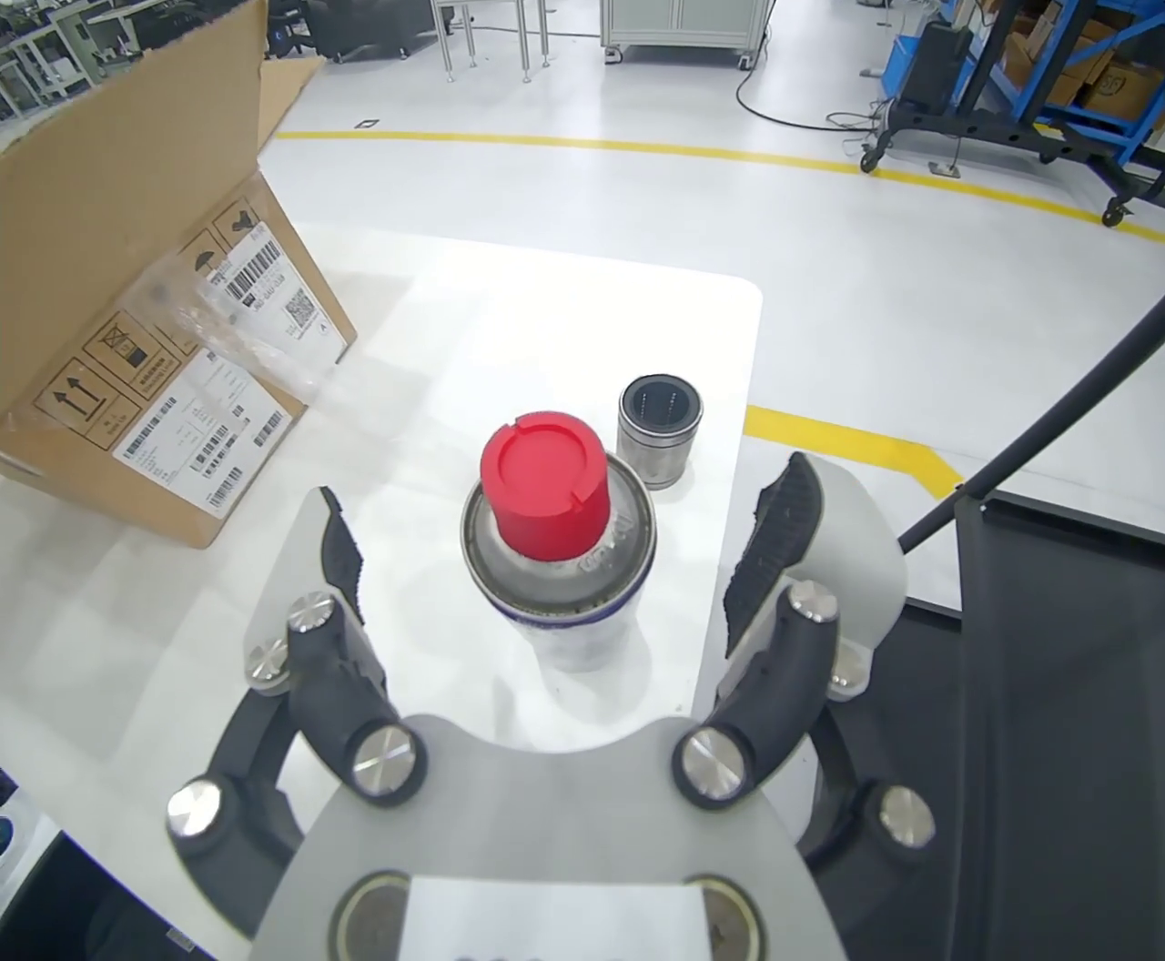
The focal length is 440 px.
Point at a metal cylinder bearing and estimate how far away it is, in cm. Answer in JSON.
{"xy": [659, 429], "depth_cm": 26.5}
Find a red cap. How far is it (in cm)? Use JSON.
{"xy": [556, 539], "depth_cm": 11.4}
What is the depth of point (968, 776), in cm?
38.4
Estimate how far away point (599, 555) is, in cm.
12.5
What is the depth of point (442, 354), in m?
0.413
